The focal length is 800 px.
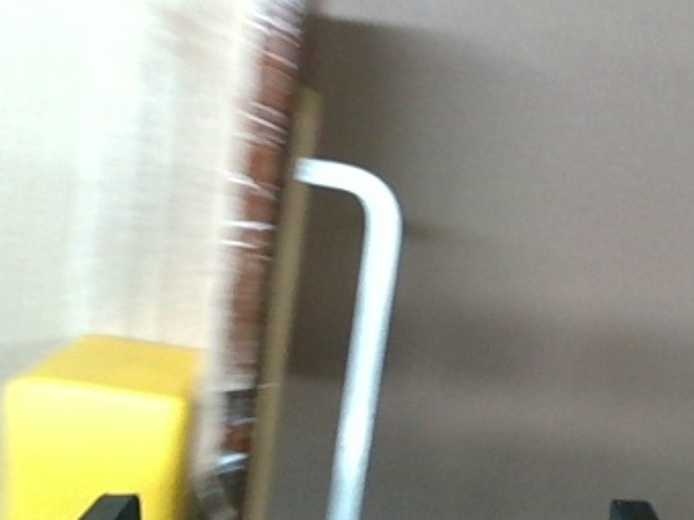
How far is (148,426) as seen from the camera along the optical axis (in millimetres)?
239

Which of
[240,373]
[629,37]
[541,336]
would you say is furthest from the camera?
[541,336]

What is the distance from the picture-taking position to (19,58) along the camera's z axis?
0.266 m

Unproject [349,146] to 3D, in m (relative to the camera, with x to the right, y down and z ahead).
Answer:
(0.002, -0.055, 0.384)

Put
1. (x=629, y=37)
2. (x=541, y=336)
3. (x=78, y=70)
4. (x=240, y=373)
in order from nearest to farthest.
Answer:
1. (x=240, y=373)
2. (x=78, y=70)
3. (x=629, y=37)
4. (x=541, y=336)

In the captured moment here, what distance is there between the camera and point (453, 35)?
36.8 cm

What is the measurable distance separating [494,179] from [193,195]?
0.521 ft

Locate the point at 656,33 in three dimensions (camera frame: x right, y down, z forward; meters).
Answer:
(0.146, -0.107, 0.356)

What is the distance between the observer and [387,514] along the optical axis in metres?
0.413

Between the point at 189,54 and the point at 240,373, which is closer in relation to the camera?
the point at 240,373

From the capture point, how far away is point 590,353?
1.266 feet

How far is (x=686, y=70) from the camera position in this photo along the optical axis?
1.171 feet

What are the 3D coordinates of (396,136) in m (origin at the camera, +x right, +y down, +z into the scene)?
(0.024, -0.060, 0.380)

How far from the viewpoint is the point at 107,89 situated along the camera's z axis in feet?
0.892

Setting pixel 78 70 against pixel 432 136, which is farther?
pixel 432 136

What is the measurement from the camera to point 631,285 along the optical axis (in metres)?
0.378

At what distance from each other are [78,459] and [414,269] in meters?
0.192

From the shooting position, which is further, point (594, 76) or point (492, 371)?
point (492, 371)

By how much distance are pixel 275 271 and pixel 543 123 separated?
0.641ft

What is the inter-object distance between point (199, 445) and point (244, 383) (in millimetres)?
29

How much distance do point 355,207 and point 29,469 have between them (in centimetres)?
19.3

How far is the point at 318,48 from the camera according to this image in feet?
1.238

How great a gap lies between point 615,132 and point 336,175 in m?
0.170
